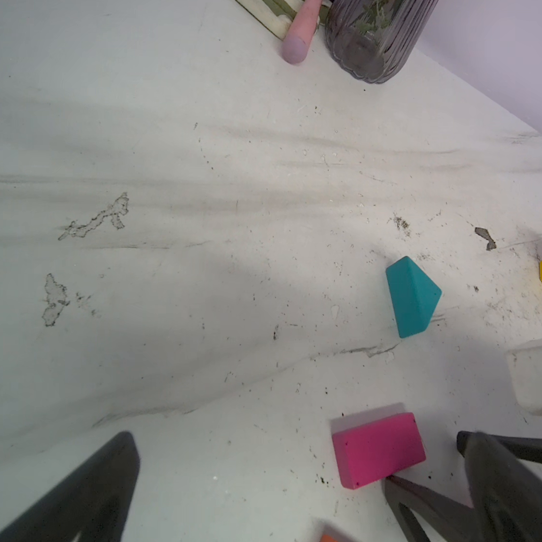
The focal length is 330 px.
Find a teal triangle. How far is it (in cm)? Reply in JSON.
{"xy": [415, 291], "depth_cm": 25.7}
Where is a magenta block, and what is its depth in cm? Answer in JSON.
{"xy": [376, 449], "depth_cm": 21.0}
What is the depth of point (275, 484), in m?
0.19
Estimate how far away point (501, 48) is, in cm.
48.2
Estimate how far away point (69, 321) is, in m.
0.18
